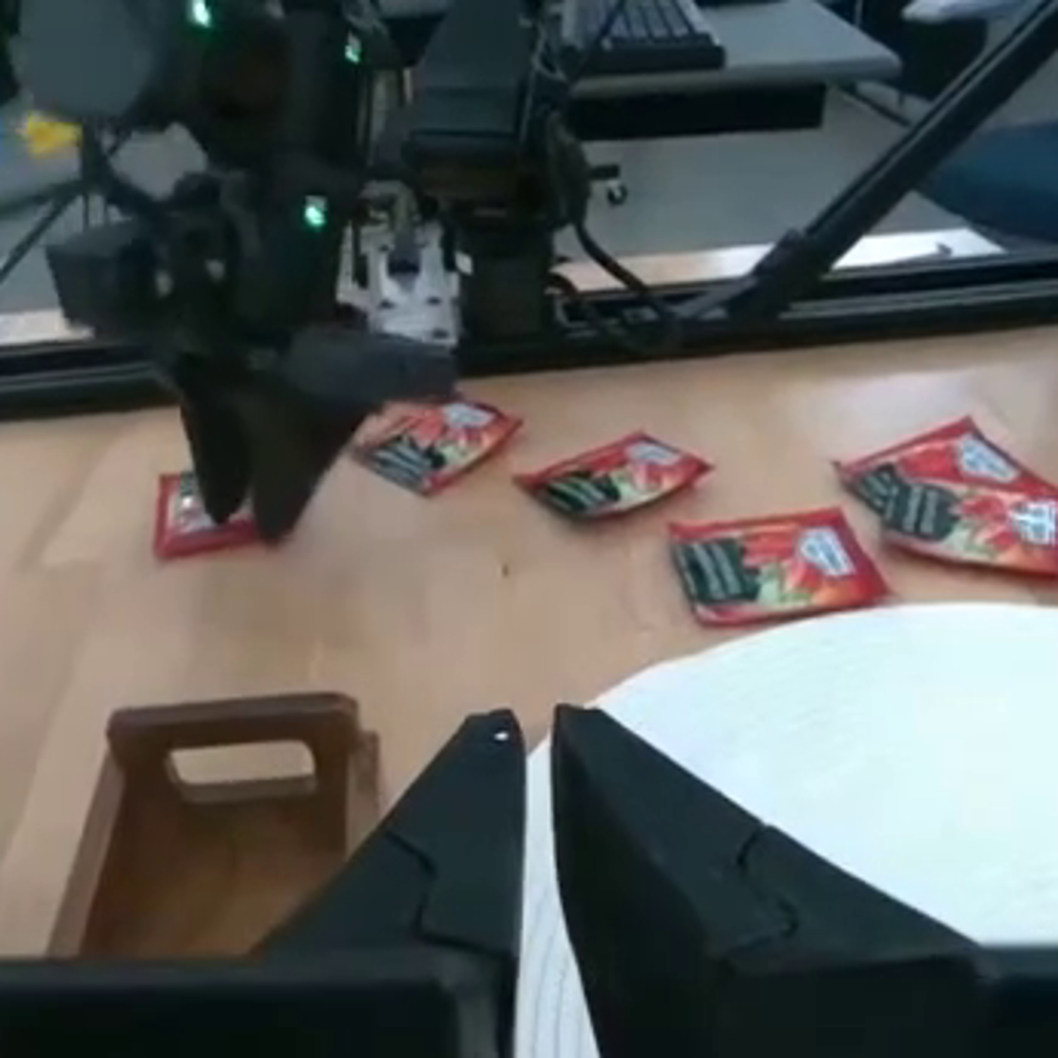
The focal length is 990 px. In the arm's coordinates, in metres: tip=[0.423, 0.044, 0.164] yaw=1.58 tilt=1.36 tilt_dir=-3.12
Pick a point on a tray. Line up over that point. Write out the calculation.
Tray: pixel (236, 802)
Where the gripper would land: below the picture
Error right in the picture ≈ -0.084 m
Error up in the picture ≈ 0.136 m
Picture right, in the arm's axes = (cos(yaw), sin(yaw)) = (cos(1.58), sin(1.58)) = (-0.009, 1.000)
Picture up, in the arm's axes = (-sin(yaw), cos(yaw)) = (-1.000, -0.009)
Move = error right × picture right + error up × picture up = -0.084 × (-0.009, 1.000) + 0.136 × (-1.000, -0.009) = (-0.135, -0.085) m
New position = tip + move = (0.423, 0.044) + (-0.135, -0.085) = (0.288, -0.041) m
Length of the move = √((-0.135)² + (-0.085)²) = 0.160 m
Lined up before the move (within 0.02 m)? 0.160 ≥ 0.02, so no
